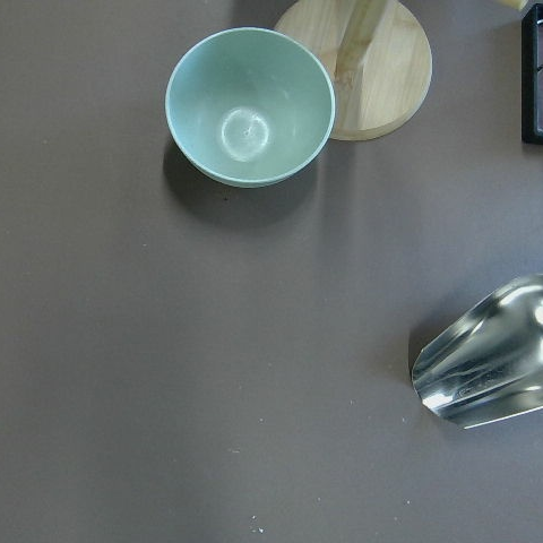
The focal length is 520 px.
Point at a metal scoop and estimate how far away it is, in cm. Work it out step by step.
Location: (507, 361)
Endpoints: (487, 297), (520, 413)
Apparent size = √((520 − 487)² + (413 − 297)²) = 121 px
Actual size ≈ 9.2 cm
Distance from the camera = focal length × actual size / apparent size = 520 × 9.2 / 121 = 39.5 cm
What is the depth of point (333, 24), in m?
0.48
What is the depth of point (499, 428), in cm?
42.6
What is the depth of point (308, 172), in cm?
46.6
